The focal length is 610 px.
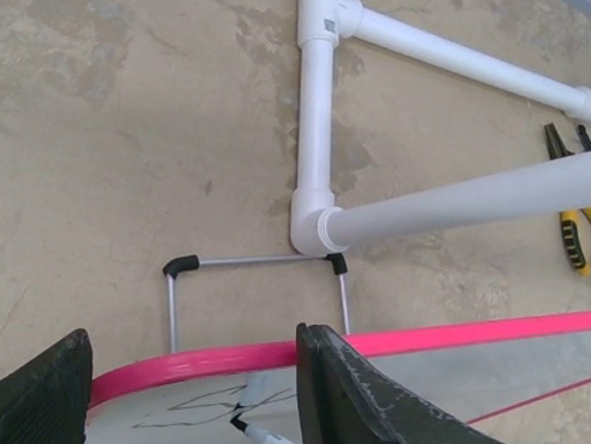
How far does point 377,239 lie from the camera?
40.9 centimetres

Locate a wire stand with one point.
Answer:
(250,261)

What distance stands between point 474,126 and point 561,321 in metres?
0.439

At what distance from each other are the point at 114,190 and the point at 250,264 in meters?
0.116

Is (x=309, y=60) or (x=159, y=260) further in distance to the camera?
(x=309, y=60)

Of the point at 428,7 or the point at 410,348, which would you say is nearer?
the point at 410,348

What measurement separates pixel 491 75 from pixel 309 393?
0.535 m

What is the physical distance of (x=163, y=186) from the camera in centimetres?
43.2

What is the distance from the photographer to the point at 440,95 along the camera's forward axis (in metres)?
0.596

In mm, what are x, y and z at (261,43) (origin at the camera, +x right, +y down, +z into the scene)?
(-29, -144, 495)

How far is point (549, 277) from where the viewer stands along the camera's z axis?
645 mm

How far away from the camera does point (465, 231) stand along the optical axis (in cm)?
58.9

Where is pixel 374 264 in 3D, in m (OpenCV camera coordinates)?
(0.066, 0.036, 0.525)

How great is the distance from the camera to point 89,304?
1.284 ft

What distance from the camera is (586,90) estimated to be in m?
0.677

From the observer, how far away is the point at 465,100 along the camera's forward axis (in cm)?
61.4

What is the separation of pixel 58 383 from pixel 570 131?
2.257ft

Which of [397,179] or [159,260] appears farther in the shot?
[397,179]
